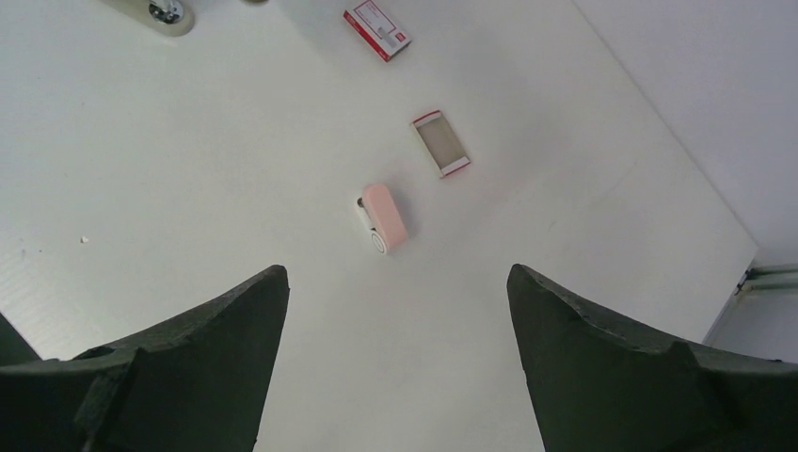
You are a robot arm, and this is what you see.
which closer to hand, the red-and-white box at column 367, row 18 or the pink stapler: pink stapler
